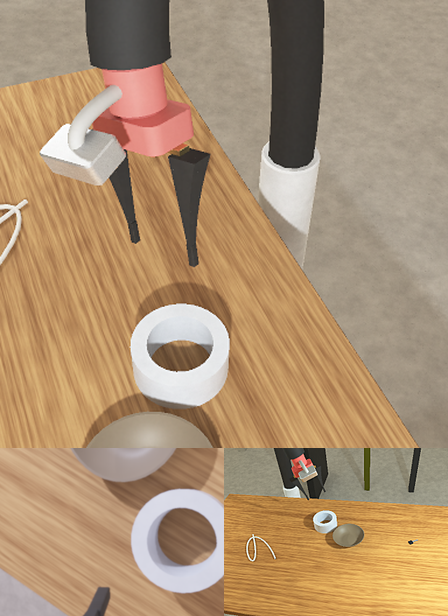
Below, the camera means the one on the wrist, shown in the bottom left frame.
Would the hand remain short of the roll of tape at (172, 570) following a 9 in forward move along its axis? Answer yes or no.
No.
